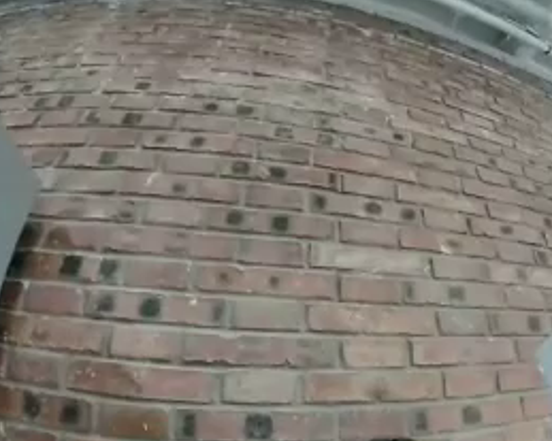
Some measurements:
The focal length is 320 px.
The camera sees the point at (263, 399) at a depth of 0.441 m.
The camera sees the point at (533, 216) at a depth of 0.659 m.
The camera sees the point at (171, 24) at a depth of 0.991 m.
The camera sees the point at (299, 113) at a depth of 0.777 m.
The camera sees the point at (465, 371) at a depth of 0.453 m.
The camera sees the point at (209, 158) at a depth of 0.687 m.
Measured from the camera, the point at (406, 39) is 1.078 m away.
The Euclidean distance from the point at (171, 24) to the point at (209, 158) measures 0.608 m.
